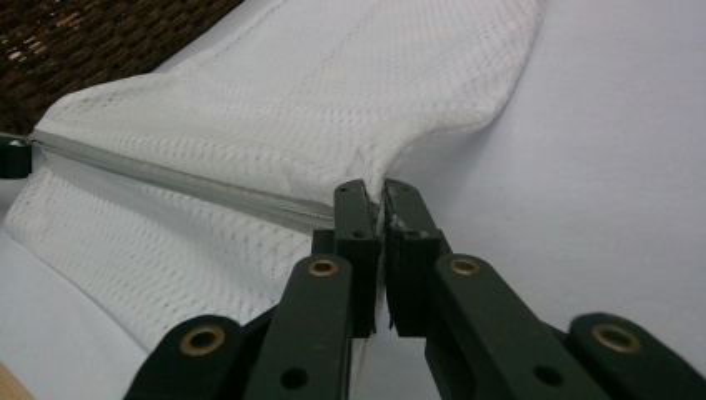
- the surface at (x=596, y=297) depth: 12 centimeters.
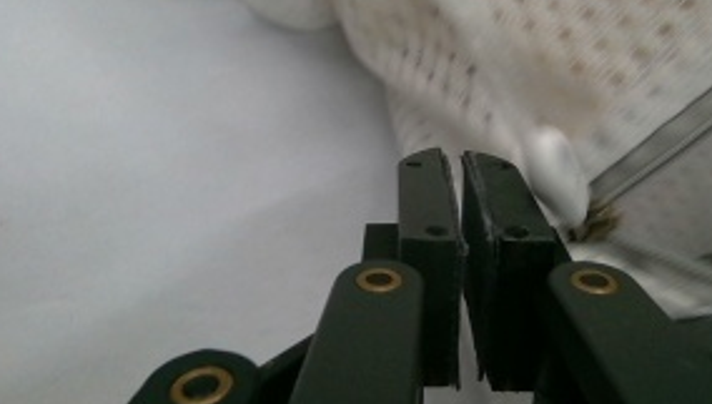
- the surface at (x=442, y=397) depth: 12 centimeters.
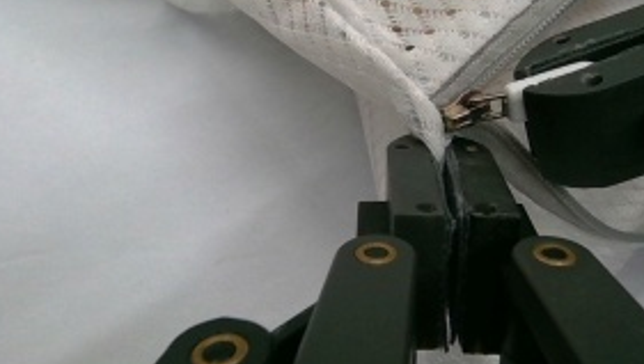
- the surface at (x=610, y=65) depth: 8 centimeters.
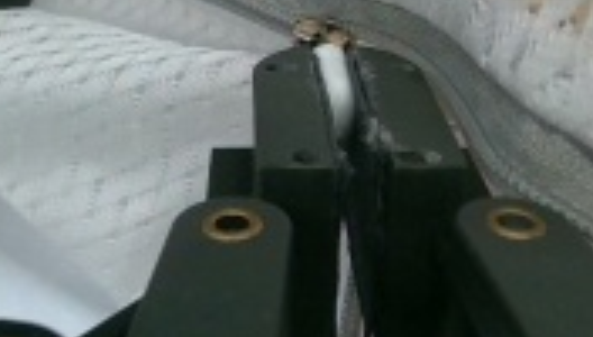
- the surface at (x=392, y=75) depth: 10 centimeters.
